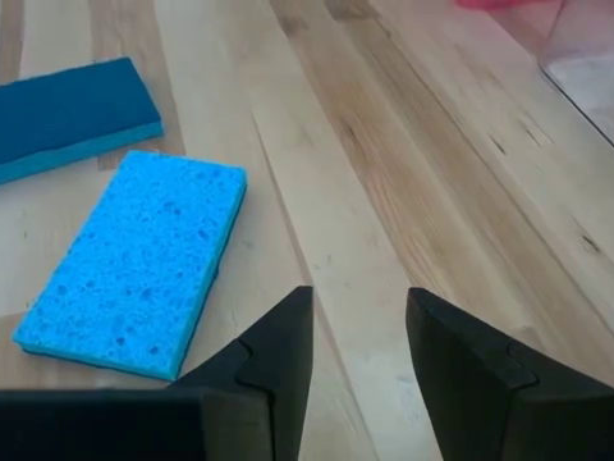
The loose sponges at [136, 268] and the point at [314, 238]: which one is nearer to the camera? The loose sponges at [136, 268]
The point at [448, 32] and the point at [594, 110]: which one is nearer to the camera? The point at [594, 110]
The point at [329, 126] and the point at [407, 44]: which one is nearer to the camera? The point at [329, 126]
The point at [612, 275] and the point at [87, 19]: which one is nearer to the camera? The point at [612, 275]
